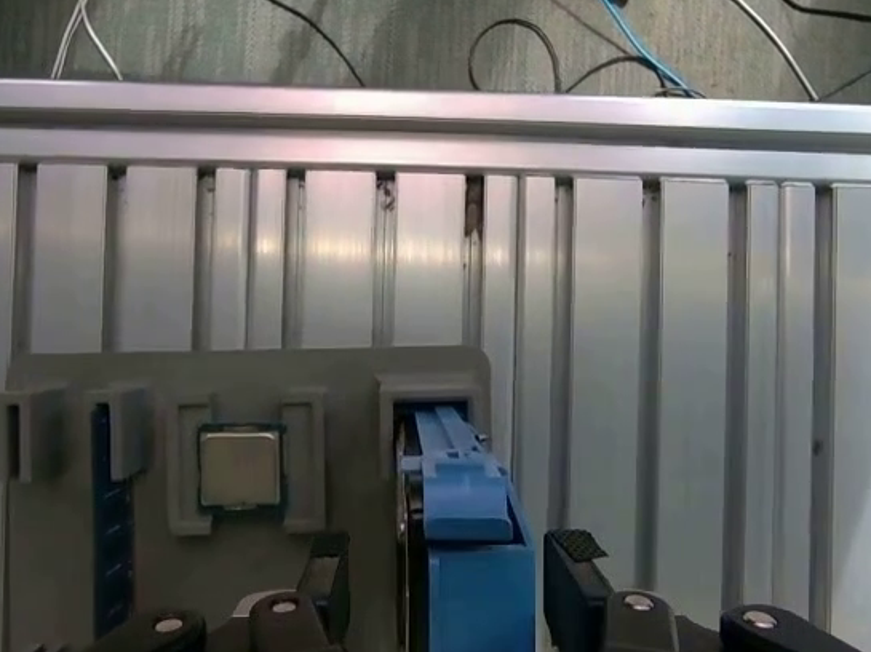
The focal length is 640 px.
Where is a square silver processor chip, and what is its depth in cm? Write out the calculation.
Location: (240, 467)
Opposite edges: (239, 425), (239, 508)
Size in the image = 508 - 425 = 83 px
Real size ≈ 3.4 cm
Distance = focal length * real size / size in the image = 640 * 3.4 / 83 = 26.2 cm
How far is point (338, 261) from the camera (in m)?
0.28
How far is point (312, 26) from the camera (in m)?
1.14
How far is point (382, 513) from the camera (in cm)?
26.8
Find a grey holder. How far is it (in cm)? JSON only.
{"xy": [331, 377], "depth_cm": 27.0}
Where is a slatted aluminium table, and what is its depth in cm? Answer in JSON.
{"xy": [667, 336], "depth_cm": 28.6}
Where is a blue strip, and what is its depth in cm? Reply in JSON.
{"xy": [107, 521], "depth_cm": 25.1}
